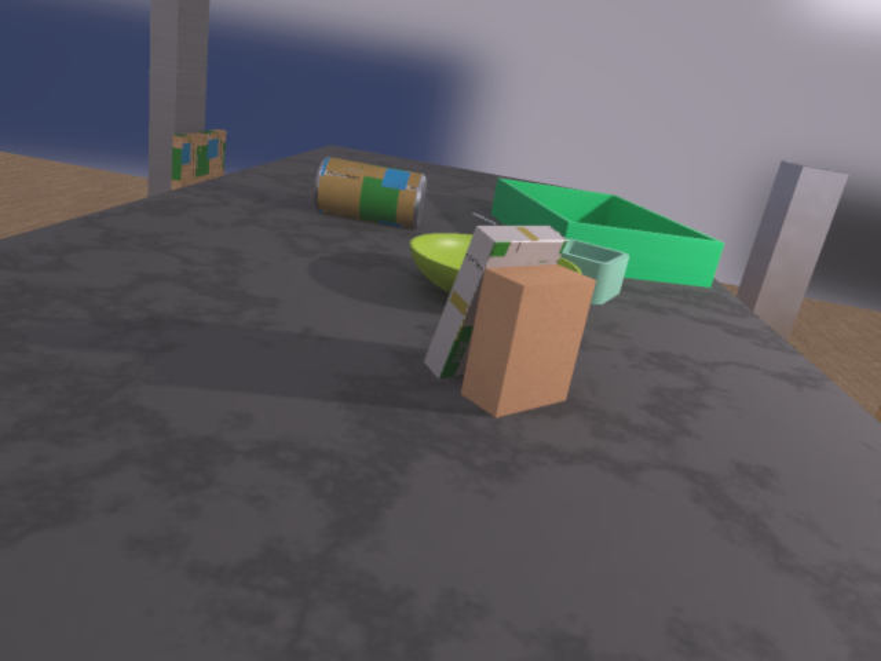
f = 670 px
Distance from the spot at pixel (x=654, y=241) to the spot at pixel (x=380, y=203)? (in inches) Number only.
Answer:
12
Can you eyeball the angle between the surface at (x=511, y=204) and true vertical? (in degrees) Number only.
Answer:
0
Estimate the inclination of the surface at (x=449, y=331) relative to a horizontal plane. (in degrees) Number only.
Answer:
89
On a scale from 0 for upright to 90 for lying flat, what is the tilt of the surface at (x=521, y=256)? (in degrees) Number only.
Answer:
15
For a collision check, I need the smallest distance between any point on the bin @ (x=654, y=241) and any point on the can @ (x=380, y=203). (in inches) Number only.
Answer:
5
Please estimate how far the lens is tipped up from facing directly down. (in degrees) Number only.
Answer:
70
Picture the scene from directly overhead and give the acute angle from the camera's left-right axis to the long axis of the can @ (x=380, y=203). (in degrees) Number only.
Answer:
5
